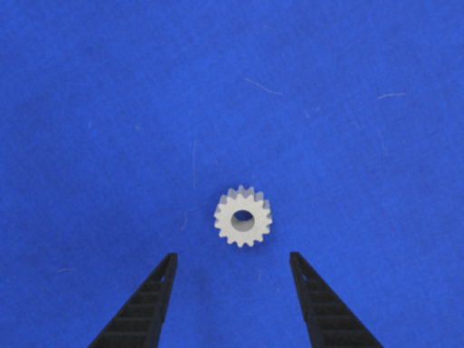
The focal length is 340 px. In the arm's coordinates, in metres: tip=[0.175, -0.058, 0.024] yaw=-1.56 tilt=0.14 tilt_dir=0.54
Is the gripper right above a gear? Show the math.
Gear: at (237, 225)
Spot straight below the gripper: (236, 232)
Offset right in the image ≈ 0.001 m
Offset up in the image ≈ 0.008 m
Image right, in the arm's axes = (cos(yaw), sin(yaw)) = (cos(-1.56), sin(-1.56)) = (0.011, -1.000)
Image up, in the arm's axes = (-sin(yaw), cos(yaw)) = (1.000, 0.011)
Move = offset right × image right + offset up × image up = 0.001 × (0.011, -1.000) + 0.008 × (1.000, 0.011) = (0.008, -0.001) m
Target = tip + move = (0.175, -0.058) + (0.008, -0.001) = (0.183, -0.059) m
Distance to move = √(0.008² + (-0.001)²) = 0.008 m
Lined up (within 0.02 m)? 0.008 < 0.02, so yes
